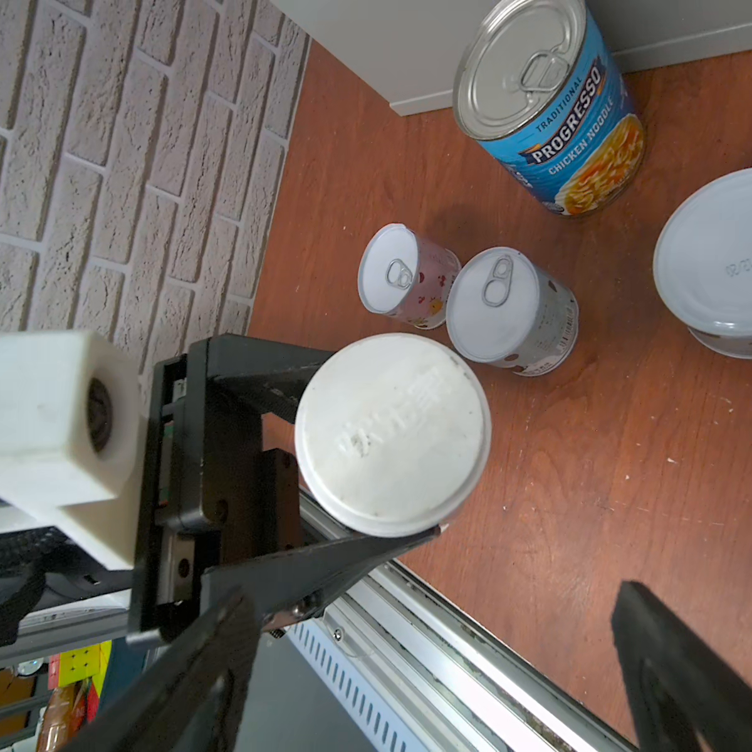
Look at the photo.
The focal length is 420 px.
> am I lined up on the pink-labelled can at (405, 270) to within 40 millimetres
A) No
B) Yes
B)
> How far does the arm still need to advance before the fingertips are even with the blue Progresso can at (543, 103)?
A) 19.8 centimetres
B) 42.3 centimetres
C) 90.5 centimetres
A)
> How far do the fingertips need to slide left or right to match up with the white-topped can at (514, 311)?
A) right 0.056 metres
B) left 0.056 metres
A)
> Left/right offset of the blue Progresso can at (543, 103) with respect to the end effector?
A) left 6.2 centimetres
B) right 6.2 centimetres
B)
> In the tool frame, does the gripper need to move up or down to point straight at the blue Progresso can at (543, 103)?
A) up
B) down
A)
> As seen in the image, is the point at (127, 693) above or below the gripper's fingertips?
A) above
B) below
B)
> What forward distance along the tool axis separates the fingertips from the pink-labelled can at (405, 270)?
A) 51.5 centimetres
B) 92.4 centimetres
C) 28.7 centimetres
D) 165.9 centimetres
C)
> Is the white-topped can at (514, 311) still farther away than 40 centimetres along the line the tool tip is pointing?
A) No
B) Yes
A)
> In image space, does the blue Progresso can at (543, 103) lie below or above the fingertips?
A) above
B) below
A)
